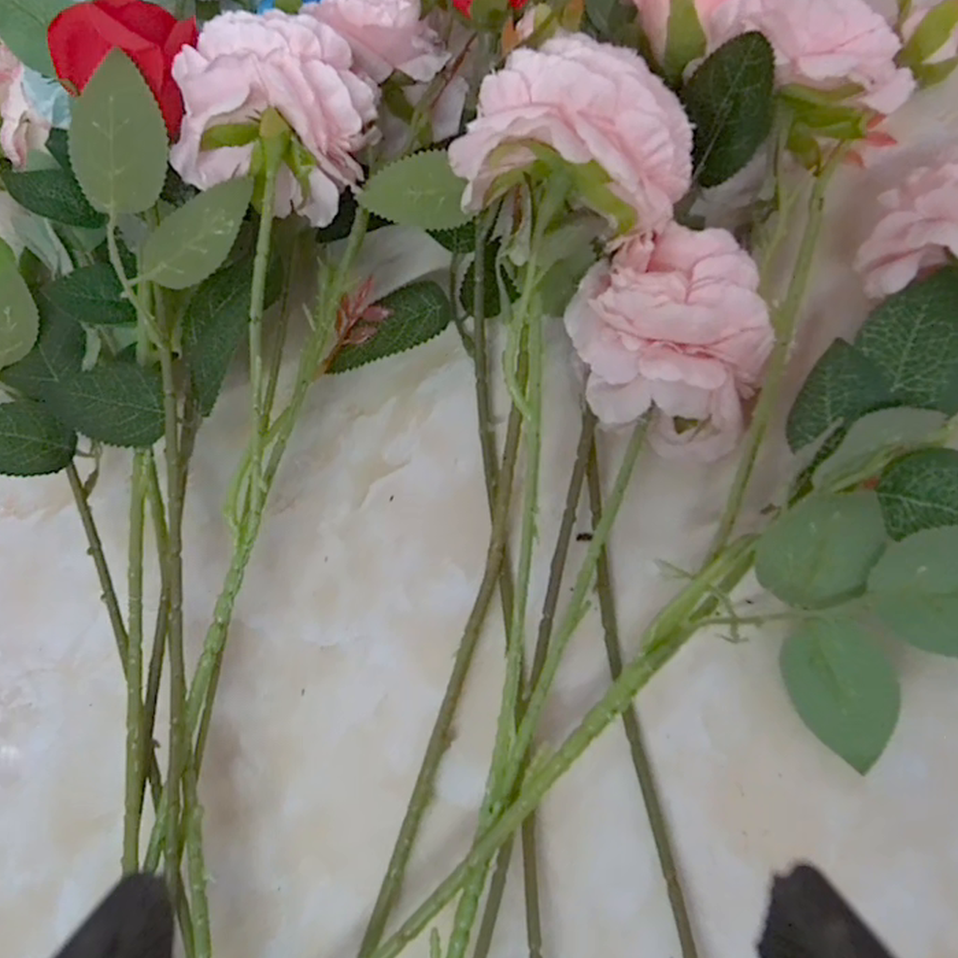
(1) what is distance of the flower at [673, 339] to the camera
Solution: 284 millimeters
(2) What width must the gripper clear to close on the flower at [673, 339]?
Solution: 62 millimeters
